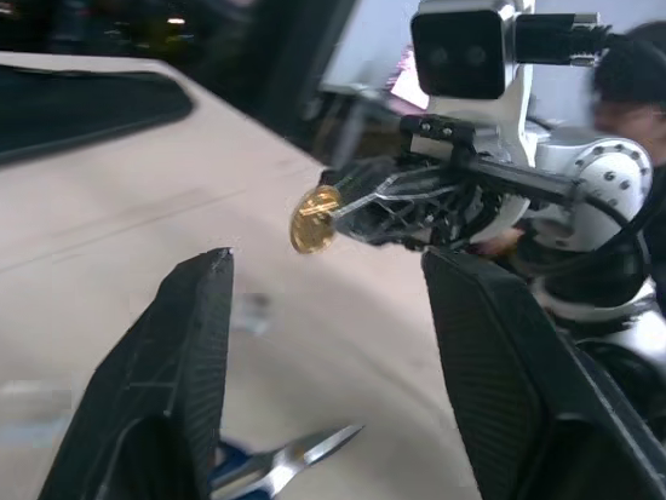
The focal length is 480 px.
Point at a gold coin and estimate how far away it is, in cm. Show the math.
Position in the image: (313, 231)
Opposite edges: (307, 253), (321, 186)
Size in pixels = sqrt((321 - 307)^2 + (253 - 186)^2) = 68 px
True size: about 2.3 cm
Distance = focal length * true size / size in pixels = 480 * 2.3 / 68 = 16.2 cm
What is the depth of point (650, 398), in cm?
30.5
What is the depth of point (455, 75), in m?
0.21
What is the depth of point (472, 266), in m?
0.08
